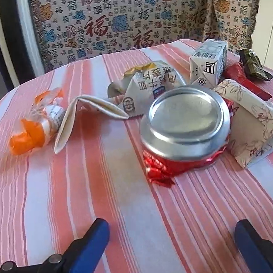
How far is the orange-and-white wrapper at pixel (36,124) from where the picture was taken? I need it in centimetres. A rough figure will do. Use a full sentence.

The orange-and-white wrapper at pixel (36,124) has a depth from the camera of 16 centimetres.

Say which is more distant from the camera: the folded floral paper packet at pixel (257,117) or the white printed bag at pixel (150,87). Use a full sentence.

Of the folded floral paper packet at pixel (257,117) and the white printed bag at pixel (150,87), the more remote from the camera is the white printed bag.

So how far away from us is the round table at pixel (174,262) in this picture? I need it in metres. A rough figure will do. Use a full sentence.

The depth of the round table at pixel (174,262) is 0.09 metres.

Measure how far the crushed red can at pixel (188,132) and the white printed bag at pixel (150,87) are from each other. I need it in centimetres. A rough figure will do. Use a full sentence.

The direct distance between the crushed red can at pixel (188,132) and the white printed bag at pixel (150,87) works out to 9 centimetres.

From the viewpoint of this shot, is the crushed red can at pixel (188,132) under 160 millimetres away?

Yes

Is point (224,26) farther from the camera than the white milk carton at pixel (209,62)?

Yes

